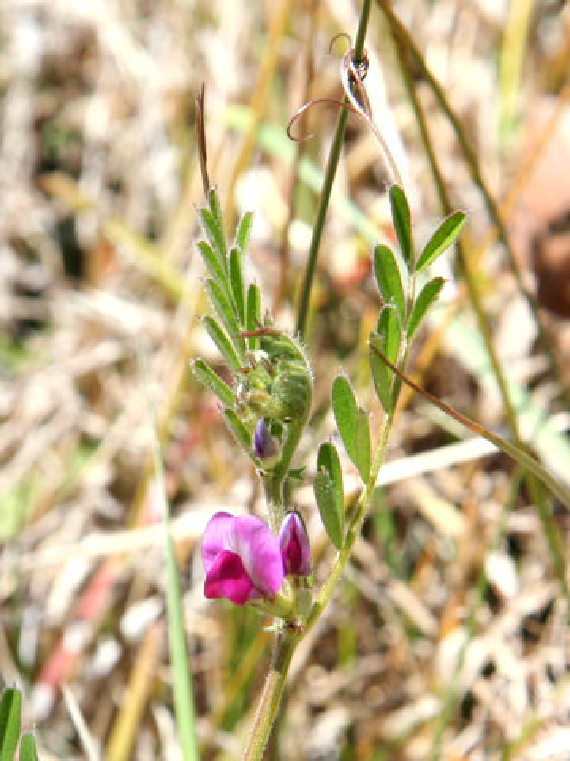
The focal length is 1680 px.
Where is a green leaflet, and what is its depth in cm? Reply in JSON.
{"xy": [345, 413], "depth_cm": 26.2}
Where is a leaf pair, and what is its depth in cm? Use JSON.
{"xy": [434, 240], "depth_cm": 27.2}
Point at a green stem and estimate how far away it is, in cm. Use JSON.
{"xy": [352, 527], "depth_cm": 25.8}
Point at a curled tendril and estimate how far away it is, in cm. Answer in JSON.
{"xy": [350, 100], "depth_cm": 28.3}
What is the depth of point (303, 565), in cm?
25.3
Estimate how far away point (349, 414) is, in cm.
26.3
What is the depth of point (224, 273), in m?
0.273
